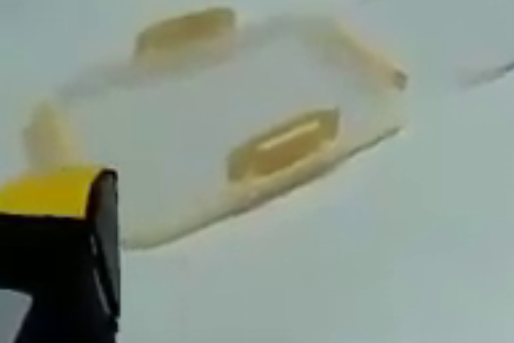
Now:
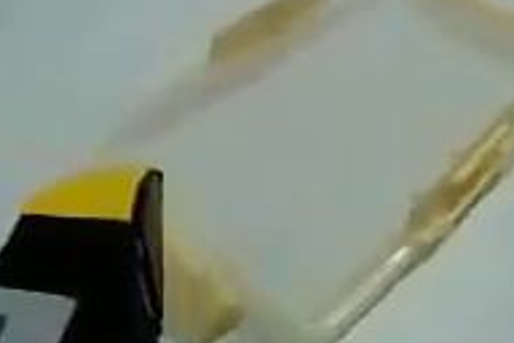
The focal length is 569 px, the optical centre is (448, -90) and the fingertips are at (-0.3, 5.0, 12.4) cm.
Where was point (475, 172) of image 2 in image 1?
[285, 150]
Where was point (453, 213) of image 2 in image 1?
[266, 181]
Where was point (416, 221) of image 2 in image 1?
[233, 175]
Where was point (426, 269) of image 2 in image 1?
[241, 218]
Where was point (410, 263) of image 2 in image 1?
[230, 211]
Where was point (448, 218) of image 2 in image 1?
[261, 183]
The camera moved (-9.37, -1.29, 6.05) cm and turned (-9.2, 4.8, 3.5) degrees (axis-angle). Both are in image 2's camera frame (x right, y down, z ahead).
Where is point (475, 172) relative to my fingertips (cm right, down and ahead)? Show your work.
Same point in image 1: (285, 150)
Lens distortion: too large to triangulate
Depth ~ 17.2 cm
Right of the camera ~ 0.9 cm
Down from the camera ~ 8.6 cm
From the fingertips = (right, down, depth) - fingertips = (0.9, 8.6, 17.2) - (-0.3, 5.0, 12.4) = (1.2, 3.6, 4.8) cm
Would the fingertips close on that exact spot? no
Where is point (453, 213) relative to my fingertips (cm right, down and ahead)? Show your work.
Same point in image 1: (266, 181)
Lens distortion: too large to triangulate
Depth ~ 16.9 cm
Right of the camera ~ 0.2 cm
Down from the camera ~ 10.0 cm
From the fingertips = (right, down, depth) - fingertips = (0.2, 10.0, 16.9) - (-0.3, 5.0, 12.4) = (0.5, 5.0, 4.5) cm
Would the fingertips close on that exact spot? no
